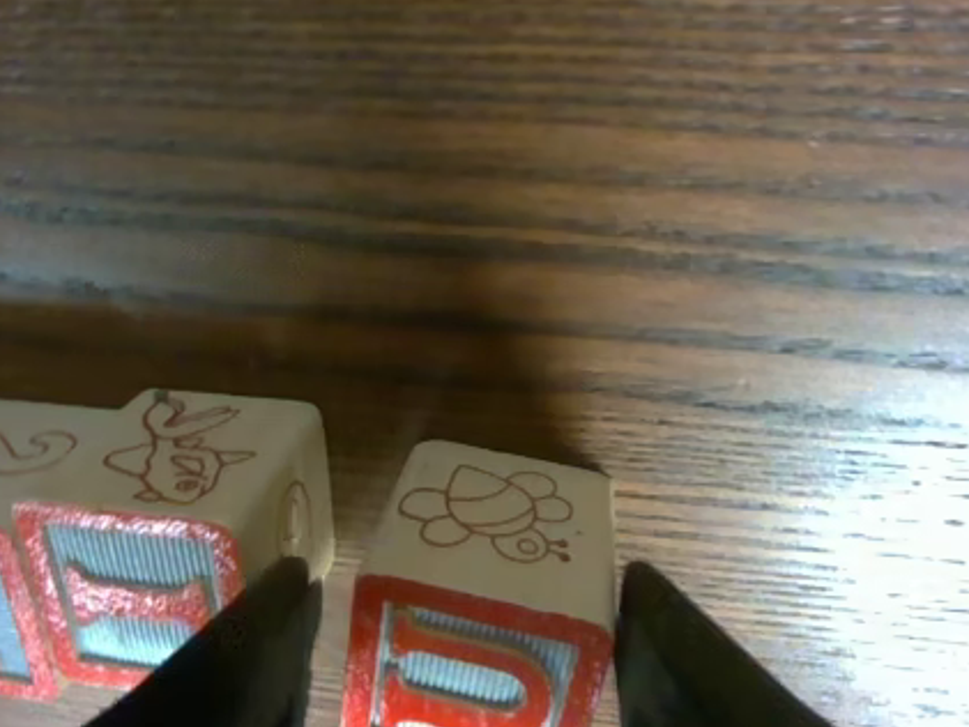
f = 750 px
Distance from the claw tips to the red-framed block at (475,668) is estimated at 0.4 inches.
Depth aside, aligning with the butterfly block at (484,590) needs a move of 0.1 inches to the right and 0.3 inches up.
